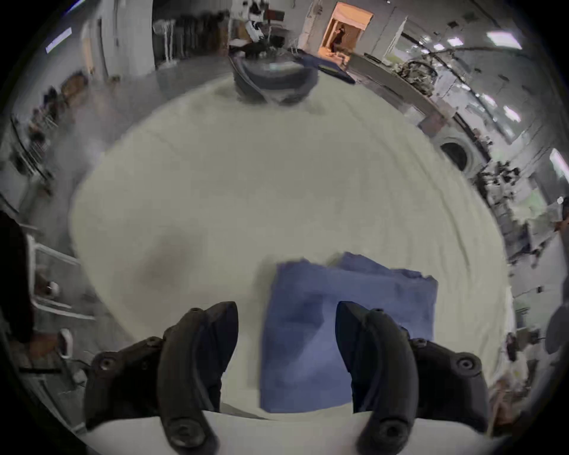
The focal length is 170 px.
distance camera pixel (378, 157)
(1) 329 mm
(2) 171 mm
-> (1) 329 mm
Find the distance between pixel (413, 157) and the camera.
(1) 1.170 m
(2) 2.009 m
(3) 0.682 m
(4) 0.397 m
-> (4) 0.397 m
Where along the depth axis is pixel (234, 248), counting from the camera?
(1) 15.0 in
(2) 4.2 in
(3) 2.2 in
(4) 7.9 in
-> (4) 7.9 in
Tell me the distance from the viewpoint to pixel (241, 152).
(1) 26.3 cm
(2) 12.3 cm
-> (1) 26.3 cm
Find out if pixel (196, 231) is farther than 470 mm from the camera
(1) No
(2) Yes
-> (1) No
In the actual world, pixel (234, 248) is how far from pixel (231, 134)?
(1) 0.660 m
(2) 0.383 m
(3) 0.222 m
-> (3) 0.222 m
